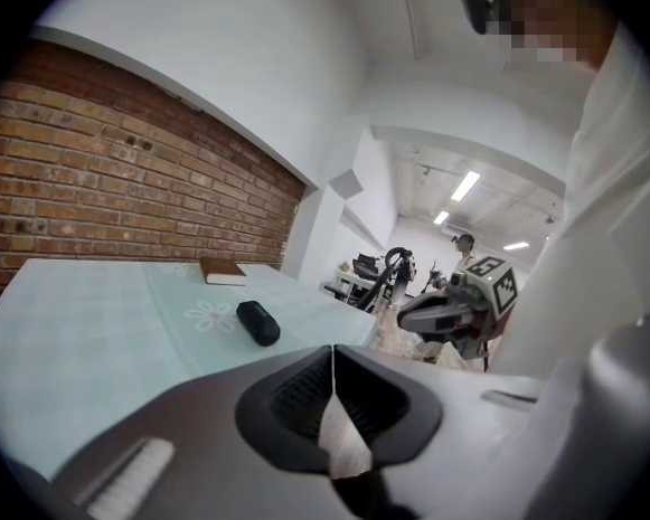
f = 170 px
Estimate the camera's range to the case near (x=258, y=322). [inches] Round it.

about 15 in

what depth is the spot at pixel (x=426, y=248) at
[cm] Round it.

about 487 cm

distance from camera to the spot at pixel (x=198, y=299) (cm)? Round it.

about 43 cm

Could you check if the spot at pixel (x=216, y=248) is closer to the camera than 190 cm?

yes

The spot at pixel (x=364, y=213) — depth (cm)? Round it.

about 237 cm

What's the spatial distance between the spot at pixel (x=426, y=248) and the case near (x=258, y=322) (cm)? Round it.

about 565 cm

